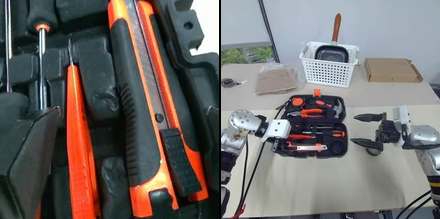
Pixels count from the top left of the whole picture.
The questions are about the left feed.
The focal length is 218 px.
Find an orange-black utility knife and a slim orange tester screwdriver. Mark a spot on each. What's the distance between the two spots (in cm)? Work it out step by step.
Orange-black utility knife: at (144, 118), depth ≈ 10.5 cm
Slim orange tester screwdriver: at (78, 156), depth ≈ 11.0 cm
Difference across the image ≈ 3.9 cm
Depth difference = 11.0 − 10.5 = 0.5 cm
Total distance = √(difference across the image² + depth difference²) = √(3.9² + 0.5²) = 3.9 cm
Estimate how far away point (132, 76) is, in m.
0.113
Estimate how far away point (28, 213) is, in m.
0.066
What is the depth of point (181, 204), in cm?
10.0
